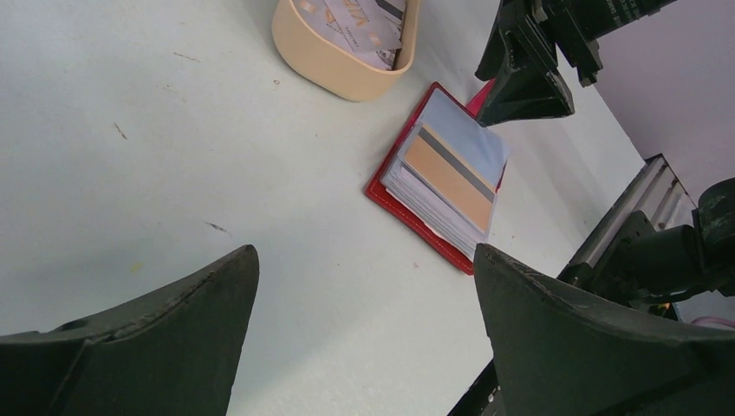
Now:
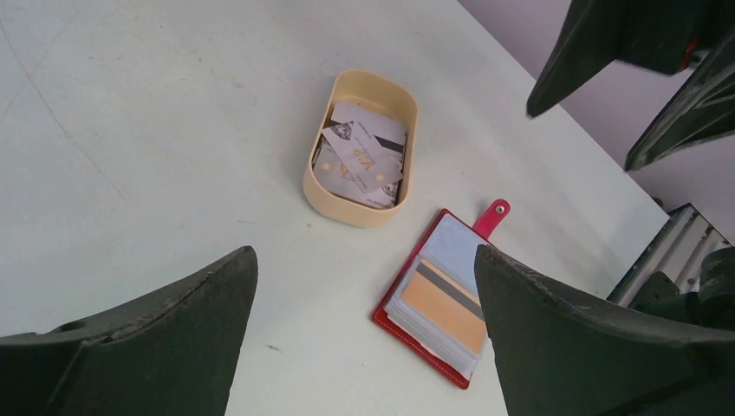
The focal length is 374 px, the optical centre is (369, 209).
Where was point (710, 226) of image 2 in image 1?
[675, 179]
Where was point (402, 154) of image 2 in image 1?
[401, 22]
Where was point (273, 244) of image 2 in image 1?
[226, 94]
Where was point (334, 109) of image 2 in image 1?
out of view
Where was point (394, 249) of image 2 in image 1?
[383, 134]
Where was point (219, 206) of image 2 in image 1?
[147, 27]
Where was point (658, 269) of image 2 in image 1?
[636, 209]
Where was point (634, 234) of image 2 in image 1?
[617, 172]
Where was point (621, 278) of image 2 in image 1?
[604, 212]
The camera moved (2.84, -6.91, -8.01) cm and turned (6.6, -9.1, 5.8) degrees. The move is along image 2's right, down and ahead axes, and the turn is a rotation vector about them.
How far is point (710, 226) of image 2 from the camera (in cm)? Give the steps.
Match in image 1: (675, 179)
Lens distortion: small
With the camera's turn undone = (675, 179) rotated by (-6.6, 9.1, -5.8) degrees = (783, 182)
Shift in x = 783 - 710 = 73 px
Pixels from centre = 783 - 369 = 414 px
Depth = (focal length × move right - pixels from centre × move ahead) / shift = (374 × 2.84 - 414 × (-8.01)) / 73 = (1062.16 - (-3316.14)) / 73 = 4378.3 / 73 = 60.0 cm
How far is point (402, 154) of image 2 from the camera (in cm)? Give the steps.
Match in image 1: (401, 22)
Lens distortion: small
With the camera's turn undone = (401, 22) rotated by (-6.6, 9.1, -5.8) degrees = (442, 65)
Shift in y = 65 - 154 = -89 px
Pixels from centre = 65 - 209 = -144 px
Depth = (focal length × move down - pixels from centre × move ahead) / shift = (374 × (-6.91) - (-144) × (-8.01)) / (-89) = (-2584.34 - 1153.44) / (-89) = -3737.78 / (-89) = 42.0 cm
